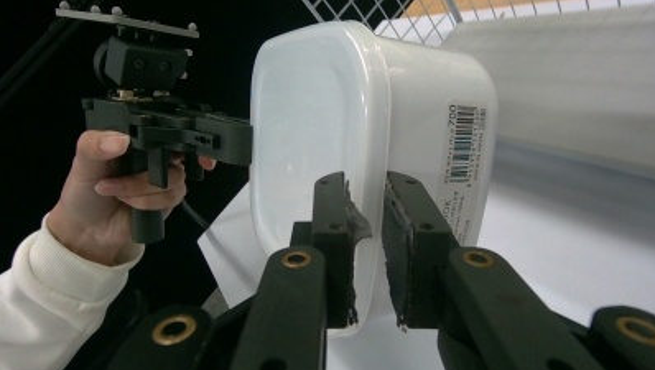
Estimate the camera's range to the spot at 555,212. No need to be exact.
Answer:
26 centimetres.
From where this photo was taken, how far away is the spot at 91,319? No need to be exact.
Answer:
33 centimetres.
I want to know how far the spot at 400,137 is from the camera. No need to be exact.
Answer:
13 centimetres.
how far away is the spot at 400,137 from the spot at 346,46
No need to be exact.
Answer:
4 centimetres.
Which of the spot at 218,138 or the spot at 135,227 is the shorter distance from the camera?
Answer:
The spot at 218,138.
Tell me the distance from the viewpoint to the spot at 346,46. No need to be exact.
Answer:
12 centimetres.
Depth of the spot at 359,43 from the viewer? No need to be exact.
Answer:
11 centimetres.
